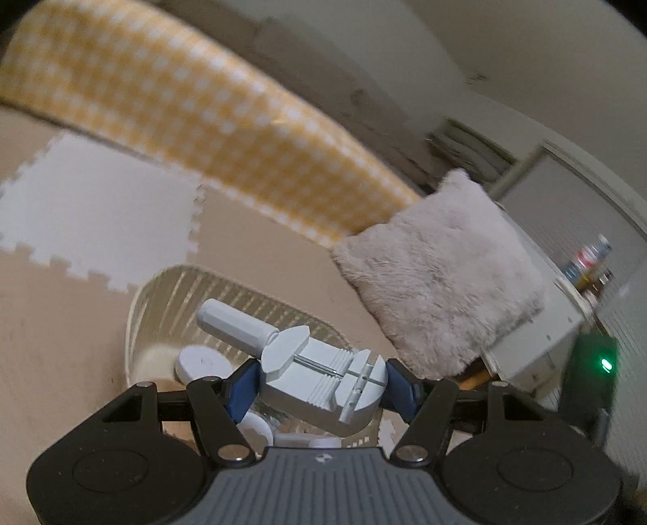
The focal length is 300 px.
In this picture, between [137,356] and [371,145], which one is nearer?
[137,356]

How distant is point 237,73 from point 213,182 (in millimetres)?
209

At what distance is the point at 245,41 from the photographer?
1.019m

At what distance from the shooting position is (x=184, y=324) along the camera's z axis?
0.250 m

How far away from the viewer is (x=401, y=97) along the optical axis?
5.807 ft

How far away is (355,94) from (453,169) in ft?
2.954

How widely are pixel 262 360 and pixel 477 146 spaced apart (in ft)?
7.063

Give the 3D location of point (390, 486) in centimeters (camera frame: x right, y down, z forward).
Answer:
(1.4, 3.8, 5.0)

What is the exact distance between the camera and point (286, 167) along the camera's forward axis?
50.1 centimetres

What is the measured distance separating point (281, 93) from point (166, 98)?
0.186m

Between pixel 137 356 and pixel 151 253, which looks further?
pixel 151 253

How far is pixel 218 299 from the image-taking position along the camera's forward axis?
0.241 m

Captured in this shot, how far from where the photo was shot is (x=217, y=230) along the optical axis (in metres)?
0.439

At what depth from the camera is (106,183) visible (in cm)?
32.3

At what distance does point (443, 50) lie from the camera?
147.2cm

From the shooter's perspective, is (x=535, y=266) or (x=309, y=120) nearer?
(x=309, y=120)

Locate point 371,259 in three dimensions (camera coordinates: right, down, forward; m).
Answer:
(0.099, -0.072, 0.607)

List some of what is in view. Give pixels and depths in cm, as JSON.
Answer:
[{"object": "white round container", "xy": [204, 363], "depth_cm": 24.6}, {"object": "cream slatted basket", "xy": [161, 299], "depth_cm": 21.3}]
